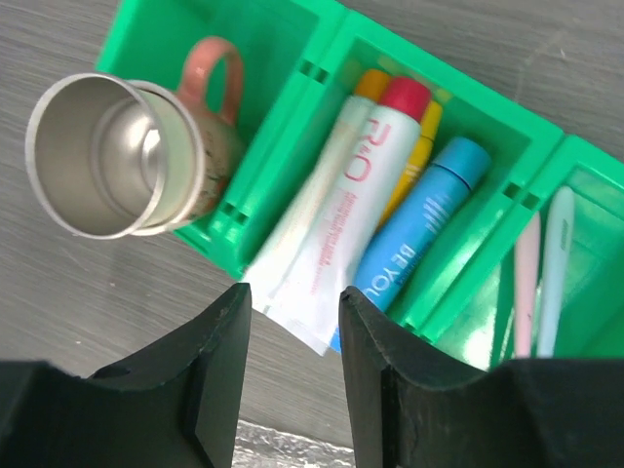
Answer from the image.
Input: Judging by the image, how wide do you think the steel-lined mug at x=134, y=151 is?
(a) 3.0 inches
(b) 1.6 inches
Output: a
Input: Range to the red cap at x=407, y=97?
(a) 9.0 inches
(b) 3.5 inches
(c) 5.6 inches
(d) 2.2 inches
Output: a
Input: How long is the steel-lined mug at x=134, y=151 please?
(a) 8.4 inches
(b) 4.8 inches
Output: b
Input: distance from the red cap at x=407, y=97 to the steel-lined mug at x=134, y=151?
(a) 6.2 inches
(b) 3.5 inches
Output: a
